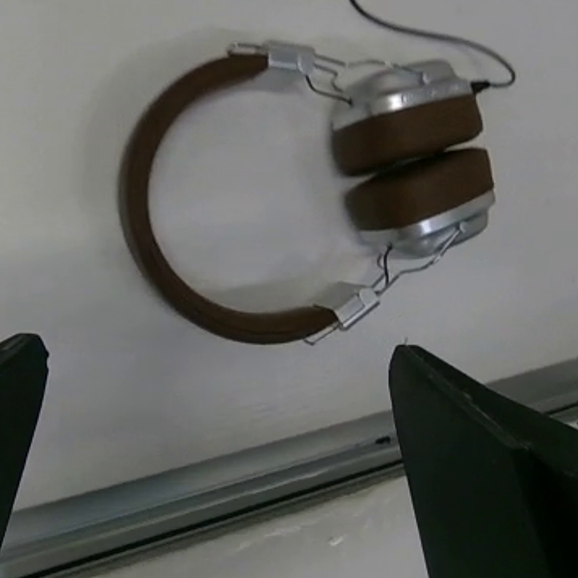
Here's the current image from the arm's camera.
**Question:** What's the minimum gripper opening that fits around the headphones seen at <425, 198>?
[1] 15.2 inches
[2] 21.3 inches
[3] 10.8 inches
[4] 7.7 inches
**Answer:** 4

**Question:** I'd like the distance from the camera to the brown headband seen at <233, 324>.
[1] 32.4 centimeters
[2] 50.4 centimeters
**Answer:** 1

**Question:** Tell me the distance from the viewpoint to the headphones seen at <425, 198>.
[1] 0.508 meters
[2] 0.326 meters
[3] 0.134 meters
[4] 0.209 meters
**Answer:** 2

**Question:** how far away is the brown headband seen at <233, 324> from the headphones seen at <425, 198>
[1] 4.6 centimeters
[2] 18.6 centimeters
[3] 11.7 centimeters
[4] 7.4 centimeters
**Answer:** 3

